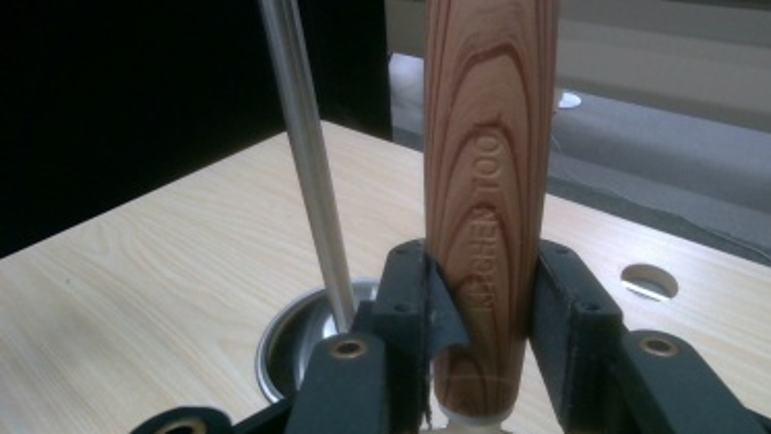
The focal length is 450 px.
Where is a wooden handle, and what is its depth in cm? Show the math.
Position in the image: (490, 184)
Edge pixels: (427, 208), (543, 212)
Size in the image = √((543 − 427)² + (212 − 208)²) = 116 px
True size ≈ 2.3 cm
Distance from the camera = focal length × true size / size in the image = 450 × 2.3 / 116 = 8.9 cm
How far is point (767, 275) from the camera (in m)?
0.410
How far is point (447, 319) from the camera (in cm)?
8.6
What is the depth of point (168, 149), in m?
1.119
